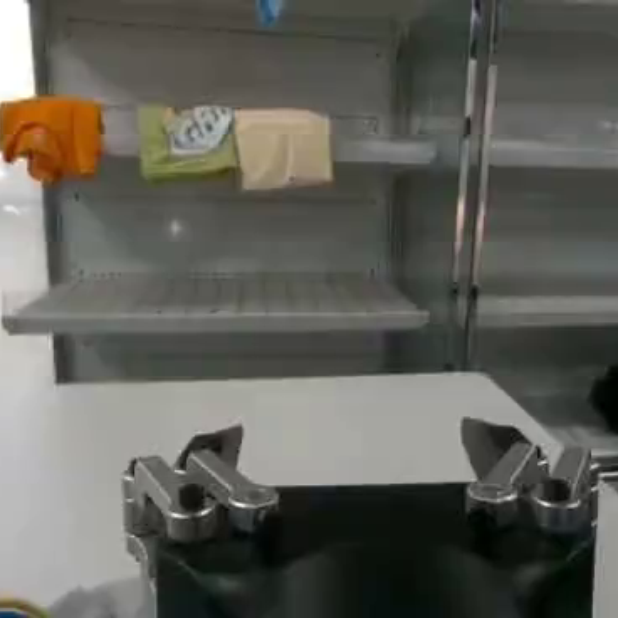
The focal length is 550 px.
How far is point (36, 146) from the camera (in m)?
1.01
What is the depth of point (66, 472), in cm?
44.5
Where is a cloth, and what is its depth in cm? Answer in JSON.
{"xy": [51, 125], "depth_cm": 102.7}
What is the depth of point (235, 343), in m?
1.55
